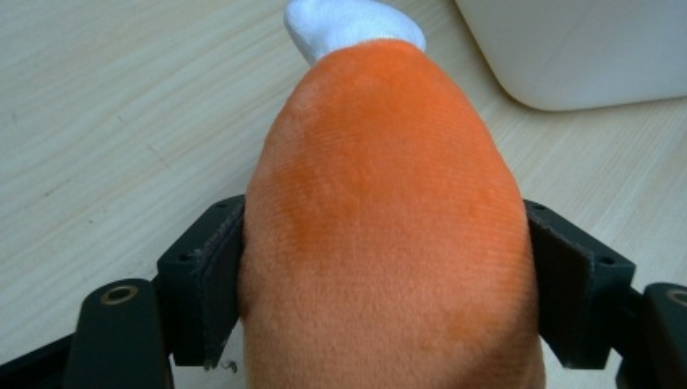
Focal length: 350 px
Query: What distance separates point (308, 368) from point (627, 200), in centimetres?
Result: 20.3cm
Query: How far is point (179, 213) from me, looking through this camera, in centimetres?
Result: 16.5cm
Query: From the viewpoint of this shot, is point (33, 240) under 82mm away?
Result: no
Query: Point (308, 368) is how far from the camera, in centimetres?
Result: 6.2cm
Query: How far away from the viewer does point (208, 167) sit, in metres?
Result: 0.176m
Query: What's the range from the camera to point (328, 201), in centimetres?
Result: 6.9cm
